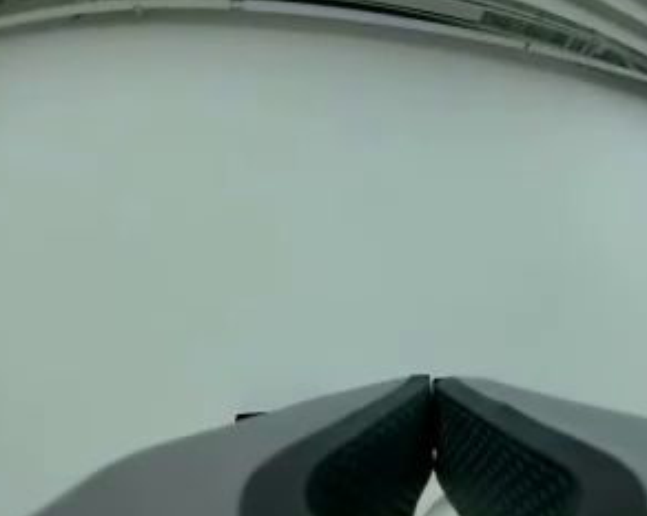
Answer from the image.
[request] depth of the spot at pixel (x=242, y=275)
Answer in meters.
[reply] 0.828
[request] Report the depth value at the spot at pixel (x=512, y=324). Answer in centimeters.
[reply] 78.1
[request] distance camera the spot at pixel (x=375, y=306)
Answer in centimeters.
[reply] 80.4
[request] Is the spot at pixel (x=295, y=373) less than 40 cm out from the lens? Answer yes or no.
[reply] No
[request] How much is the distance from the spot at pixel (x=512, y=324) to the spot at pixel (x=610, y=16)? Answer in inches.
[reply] 77.7
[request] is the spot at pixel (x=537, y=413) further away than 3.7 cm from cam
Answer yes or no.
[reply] Yes
